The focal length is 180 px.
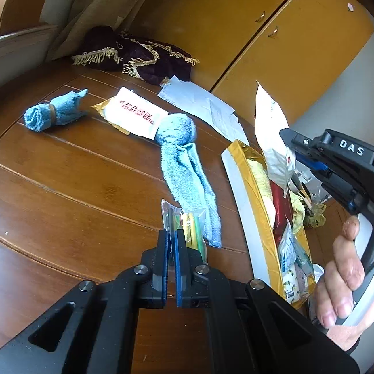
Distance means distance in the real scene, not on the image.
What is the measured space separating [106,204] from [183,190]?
0.093 meters

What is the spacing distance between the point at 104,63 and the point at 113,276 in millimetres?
410

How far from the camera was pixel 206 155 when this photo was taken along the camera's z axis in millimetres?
311

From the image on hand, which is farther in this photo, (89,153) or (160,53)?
(160,53)

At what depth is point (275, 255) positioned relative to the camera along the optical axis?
0.188 metres

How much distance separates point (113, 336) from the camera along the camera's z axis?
36 millimetres

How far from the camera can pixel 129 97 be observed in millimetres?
214

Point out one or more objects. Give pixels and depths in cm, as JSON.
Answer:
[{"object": "dark purple fringed cloth", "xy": [136, 57], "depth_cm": 34.3}, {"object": "knotted blue towel", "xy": [182, 155], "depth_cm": 23.0}, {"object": "wooden table", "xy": [64, 187], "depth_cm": 13.6}, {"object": "yellow tray", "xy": [248, 179], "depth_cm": 25.5}, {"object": "small rolled blue towel", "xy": [50, 115], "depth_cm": 13.8}]

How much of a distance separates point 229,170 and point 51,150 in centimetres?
26.8

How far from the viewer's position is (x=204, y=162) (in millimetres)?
296

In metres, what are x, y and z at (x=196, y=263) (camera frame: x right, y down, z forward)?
(0.005, 0.040, 0.088)

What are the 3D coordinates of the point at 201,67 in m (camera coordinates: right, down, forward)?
(0.066, -0.451, 0.564)

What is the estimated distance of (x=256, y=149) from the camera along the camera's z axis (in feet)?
1.751

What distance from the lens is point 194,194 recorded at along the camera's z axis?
22.1cm

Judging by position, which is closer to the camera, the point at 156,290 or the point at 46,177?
the point at 156,290

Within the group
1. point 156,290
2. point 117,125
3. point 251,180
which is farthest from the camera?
point 251,180

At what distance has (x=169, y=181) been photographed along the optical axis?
206mm

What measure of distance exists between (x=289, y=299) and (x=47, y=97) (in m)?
0.455
